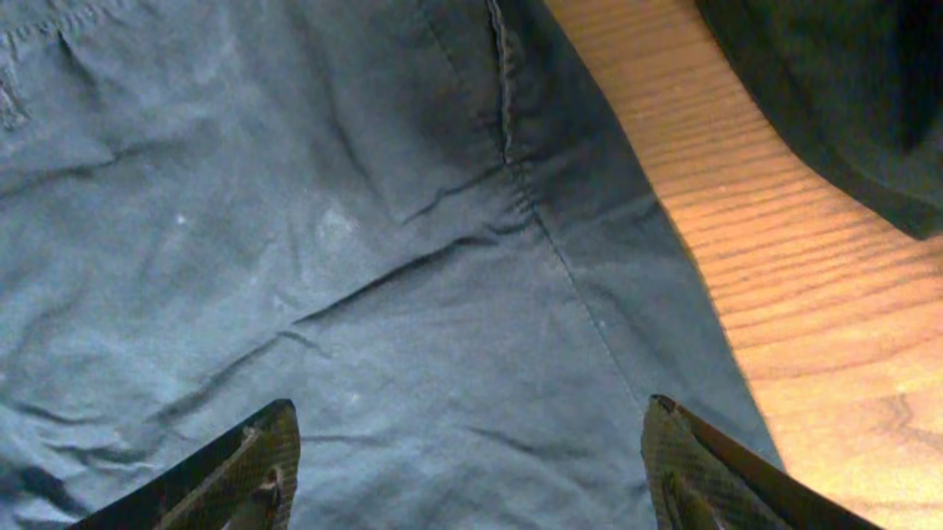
Looking down the gripper's axis, the fingertips are behind the black garment at (836, 61) by 9.3 cm.
The up/down move of the end effector in its own frame that lines it up with the black garment at (836, 61) is 6.7 cm up.
To line up with the black garment at (836, 61), the gripper must shift right.
Moving straight along its axis, the tool tip reaches the level of the cloth at (335, 221) after 9.4 cm.
Measured left/right from the fingertips, the cloth at (335, 221) sits 4.9 cm left.
